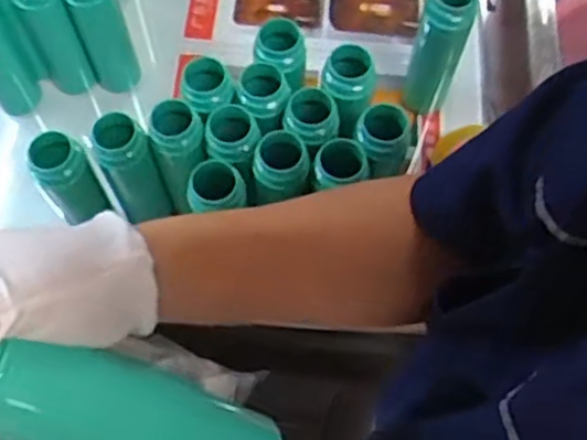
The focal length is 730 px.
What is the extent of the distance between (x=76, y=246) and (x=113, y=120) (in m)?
0.33

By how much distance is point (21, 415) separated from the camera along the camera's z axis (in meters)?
0.28

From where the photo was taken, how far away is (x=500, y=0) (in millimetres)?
875

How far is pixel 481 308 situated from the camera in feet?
1.05

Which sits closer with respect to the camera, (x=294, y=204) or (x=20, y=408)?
(x=20, y=408)

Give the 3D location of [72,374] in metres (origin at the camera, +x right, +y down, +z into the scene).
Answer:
(-0.088, 0.061, 0.290)

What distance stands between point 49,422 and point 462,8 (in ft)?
1.67

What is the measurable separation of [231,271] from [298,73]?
344 mm

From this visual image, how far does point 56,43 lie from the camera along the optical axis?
72.9cm

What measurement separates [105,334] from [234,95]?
34.9cm

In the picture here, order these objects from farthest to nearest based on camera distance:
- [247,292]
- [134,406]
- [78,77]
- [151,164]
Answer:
[78,77] > [151,164] > [247,292] > [134,406]

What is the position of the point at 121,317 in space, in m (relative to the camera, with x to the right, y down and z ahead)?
(-0.069, 0.039, 0.294)

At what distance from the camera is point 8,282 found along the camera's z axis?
252 mm

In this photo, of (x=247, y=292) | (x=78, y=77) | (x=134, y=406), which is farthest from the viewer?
(x=78, y=77)

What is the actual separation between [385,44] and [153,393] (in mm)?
611

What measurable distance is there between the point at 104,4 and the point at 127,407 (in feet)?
1.57

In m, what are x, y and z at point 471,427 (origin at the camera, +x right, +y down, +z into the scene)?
(0.078, 0.091, 0.327)

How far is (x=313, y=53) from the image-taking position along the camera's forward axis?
81.8 cm

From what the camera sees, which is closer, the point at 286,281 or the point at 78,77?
the point at 286,281

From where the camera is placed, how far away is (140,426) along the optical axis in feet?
1.01

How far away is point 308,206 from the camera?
36.0 centimetres

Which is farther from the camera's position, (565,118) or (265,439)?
(265,439)

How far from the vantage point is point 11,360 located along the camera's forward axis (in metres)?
0.28
